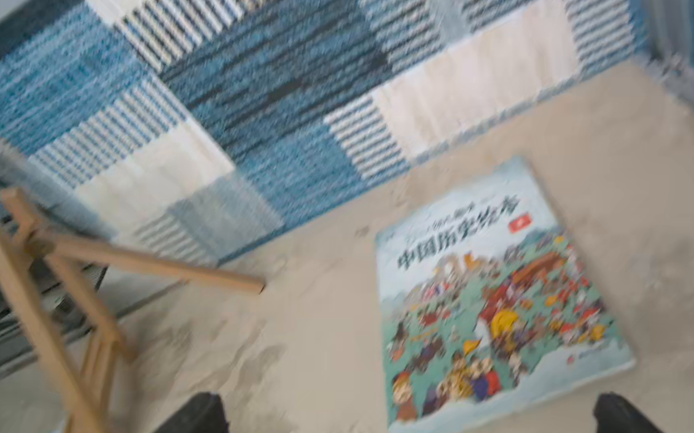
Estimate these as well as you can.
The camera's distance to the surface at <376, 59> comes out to 510 mm.
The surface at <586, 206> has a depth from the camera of 366 mm.
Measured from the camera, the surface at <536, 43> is 480 mm away.
